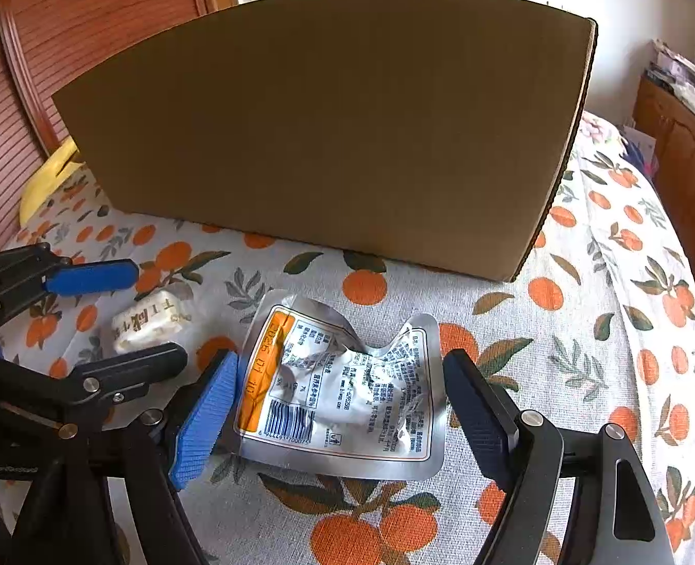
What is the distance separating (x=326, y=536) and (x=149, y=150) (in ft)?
0.663

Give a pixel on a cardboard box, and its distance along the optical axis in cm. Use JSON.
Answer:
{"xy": [329, 135], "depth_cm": 10.8}

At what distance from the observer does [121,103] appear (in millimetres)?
115

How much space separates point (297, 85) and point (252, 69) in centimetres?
1.8

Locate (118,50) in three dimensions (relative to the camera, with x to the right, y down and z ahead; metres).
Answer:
(-0.634, -0.636, 0.519)

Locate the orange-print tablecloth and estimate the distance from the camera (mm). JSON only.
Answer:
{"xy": [607, 341], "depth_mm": 116}

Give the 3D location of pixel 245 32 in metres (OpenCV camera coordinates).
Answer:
(-0.034, -0.084, 0.078)

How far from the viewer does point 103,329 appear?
14.5 centimetres

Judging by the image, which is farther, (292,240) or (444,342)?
(292,240)

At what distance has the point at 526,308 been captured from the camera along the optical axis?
0.134 m

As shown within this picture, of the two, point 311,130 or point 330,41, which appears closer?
point 330,41

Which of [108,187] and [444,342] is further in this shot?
[108,187]

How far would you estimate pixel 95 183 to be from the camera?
26.5 cm

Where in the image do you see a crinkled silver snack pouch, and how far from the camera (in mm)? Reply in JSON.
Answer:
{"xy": [344, 387], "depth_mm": 104}

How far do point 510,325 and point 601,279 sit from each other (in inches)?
2.88

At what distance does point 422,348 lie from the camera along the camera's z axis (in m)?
0.119

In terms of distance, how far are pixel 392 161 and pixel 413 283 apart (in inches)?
2.40

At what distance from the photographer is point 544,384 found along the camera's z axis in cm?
11.1

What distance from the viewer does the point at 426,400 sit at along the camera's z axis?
4.27 inches

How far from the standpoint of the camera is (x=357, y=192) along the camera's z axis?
0.128 metres
